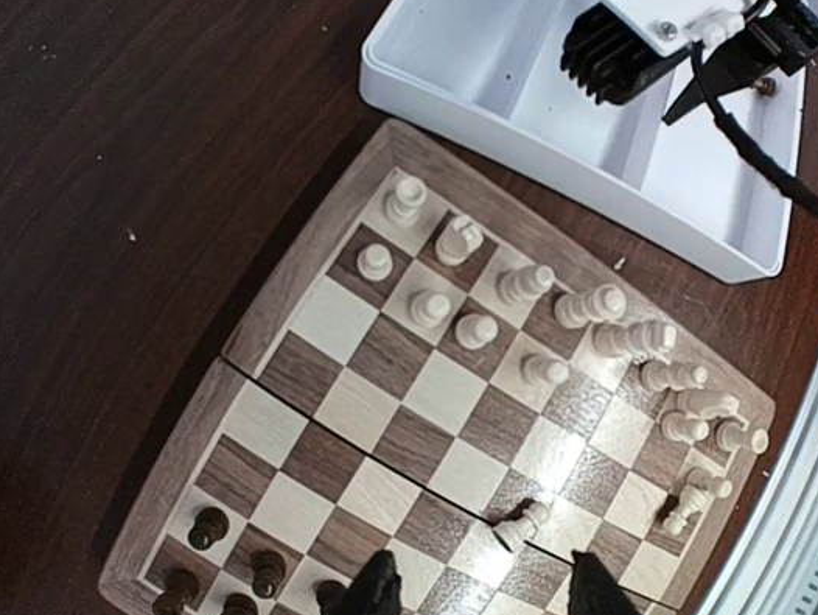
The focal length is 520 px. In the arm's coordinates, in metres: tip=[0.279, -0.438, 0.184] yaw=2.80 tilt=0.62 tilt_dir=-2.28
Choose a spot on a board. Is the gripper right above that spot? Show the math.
Board: at (443, 421)
Spot straight below the gripper: (407, 466)
Error right in the picture: about 0.017 m
Error up in the picture: about 0.021 m
Picture right, in the arm's axes = (cos(yaw), sin(yaw)) = (cos(2.80), sin(2.80)) = (-0.942, 0.335)
Picture up, in the arm's axes = (-sin(yaw), cos(yaw)) = (-0.335, -0.942)
Move = error right * picture right + error up * picture up = 0.017 * (-0.942, 0.335) + 0.021 * (-0.335, -0.942) = (-0.023, -0.014) m
New position = tip + move = (0.279, -0.438) + (-0.023, -0.014) = (0.256, -0.452) m
Length of the move = sqrt((-0.023)^2 + (-0.014)^2) = 0.027 m
Lined up (within 0.02 m)? 0.027 >= 0.02, so no
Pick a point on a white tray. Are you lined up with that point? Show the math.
White tray: at (461, 55)
Spot straight below the gripper: (407, 466)
Error right in the picture: about 0.025 m
Error up in the picture: about 0.226 m
Picture right, in the arm's axes = (cos(yaw), sin(yaw)) = (cos(2.80), sin(2.80)) = (-0.942, 0.335)
Picture up, in the arm's axes = (-sin(yaw), cos(yaw)) = (-0.335, -0.942)
Move = error right * picture right + error up * picture up = 0.025 * (-0.942, 0.335) + 0.226 * (-0.335, -0.942) = (-0.099, -0.205) m
New position = tip + move = (0.279, -0.438) + (-0.099, -0.205) = (0.180, -0.643) m
Length of the move = sqrt((-0.099)^2 + (-0.205)^2) = 0.228 m
Lined up (within 0.02 m)? 0.228 >= 0.02, so no
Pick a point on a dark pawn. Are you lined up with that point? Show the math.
Dark pawn: at (181, 581)
Spot straight below the gripper: (407, 466)
Error right in the picture: about -0.109 m
Error up in the picture: about -0.059 m
Picture right, in the arm's axes = (cos(yaw), sin(yaw)) = (cos(2.80), sin(2.80)) = (-0.942, 0.335)
Picture up, in the arm's axes = (-sin(yaw), cos(yaw)) = (-0.335, -0.942)
Move = error right * picture right + error up * picture up = -0.109 * (-0.942, 0.335) + (-0.059) * (-0.335, -0.942) = (0.122, 0.019) m
New position = tip + move = (0.279, -0.438) + (0.122, 0.019) = (0.401, -0.419) m
Length of the move = sqrt(0.122^2 + 0.019^2) = 0.123 m
Lined up (within 0.02 m)? 0.123 >= 0.02, so no
